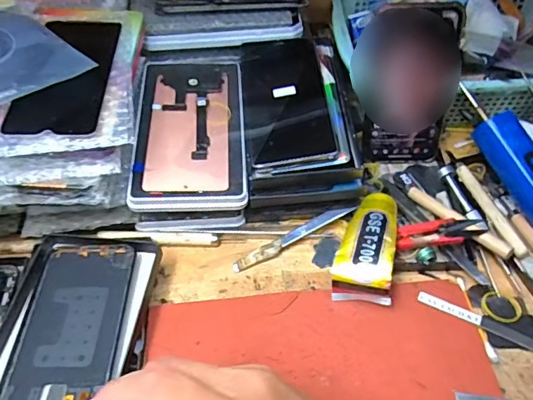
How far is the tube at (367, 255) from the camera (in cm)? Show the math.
Edge pixels: (369, 193), (361, 301)
True size ≈ 9.0 cm
Size in the image = √((369 - 361)² + (301 - 193)²) = 108 px
Focal length ≈ 480 px
Distance from the camera = focal length × true size / size in the image = 480 × 9.0 / 108 = 40.0 cm
